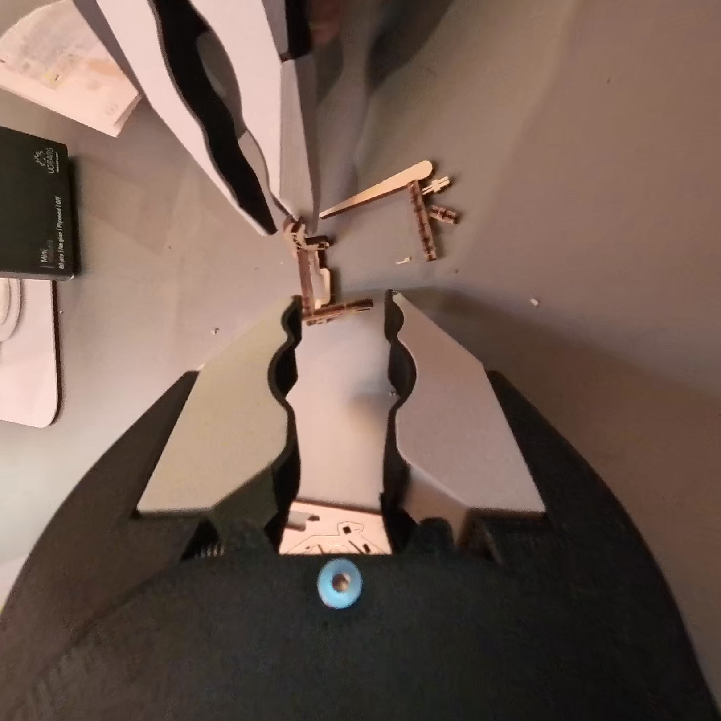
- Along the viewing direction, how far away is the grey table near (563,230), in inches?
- It's about 4.9 in away.
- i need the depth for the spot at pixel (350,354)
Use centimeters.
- Close to 16.5 cm.
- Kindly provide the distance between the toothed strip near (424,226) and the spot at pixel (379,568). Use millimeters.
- Roughly 122 mm in a straight line.
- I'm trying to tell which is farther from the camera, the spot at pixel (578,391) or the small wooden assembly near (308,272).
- The more distant is the small wooden assembly near (308,272).
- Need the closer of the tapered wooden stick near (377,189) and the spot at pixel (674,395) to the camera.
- The spot at pixel (674,395) is in front.
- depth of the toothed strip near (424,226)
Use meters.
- Maybe 0.140 m.
